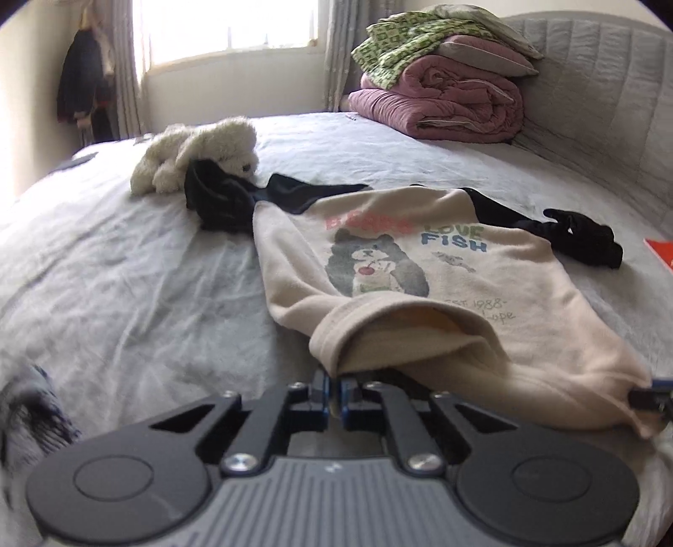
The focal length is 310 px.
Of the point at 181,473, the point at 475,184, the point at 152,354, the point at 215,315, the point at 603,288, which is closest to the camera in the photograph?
the point at 181,473

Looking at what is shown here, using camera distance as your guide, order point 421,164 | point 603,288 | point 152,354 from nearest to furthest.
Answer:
point 152,354
point 603,288
point 421,164

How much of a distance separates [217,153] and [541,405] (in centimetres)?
56.8

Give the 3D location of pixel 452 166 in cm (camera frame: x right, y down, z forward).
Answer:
(26.2, -28.3, 61.2)

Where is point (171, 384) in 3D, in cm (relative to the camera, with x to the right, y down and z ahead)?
(-11.1, 6.1, 19.1)

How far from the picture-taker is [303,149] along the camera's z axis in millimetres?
706

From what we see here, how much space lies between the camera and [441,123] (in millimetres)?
863

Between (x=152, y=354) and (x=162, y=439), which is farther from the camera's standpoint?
(x=152, y=354)

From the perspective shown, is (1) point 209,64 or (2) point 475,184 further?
(1) point 209,64

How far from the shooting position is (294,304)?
0.203m

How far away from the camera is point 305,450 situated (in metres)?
0.161

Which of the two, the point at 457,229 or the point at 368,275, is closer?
the point at 368,275

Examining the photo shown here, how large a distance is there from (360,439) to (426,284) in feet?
0.530

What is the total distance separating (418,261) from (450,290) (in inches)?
2.01

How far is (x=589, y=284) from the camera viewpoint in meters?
0.286

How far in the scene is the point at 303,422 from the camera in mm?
99

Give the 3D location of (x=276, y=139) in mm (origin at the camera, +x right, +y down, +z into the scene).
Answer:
(-164, -454, 825)

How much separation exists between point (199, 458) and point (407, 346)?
121 mm

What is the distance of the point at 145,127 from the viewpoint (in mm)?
1873

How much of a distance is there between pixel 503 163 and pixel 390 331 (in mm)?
774

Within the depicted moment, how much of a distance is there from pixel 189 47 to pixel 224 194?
249.7cm

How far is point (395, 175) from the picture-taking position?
54.7 centimetres

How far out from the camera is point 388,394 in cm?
10.0
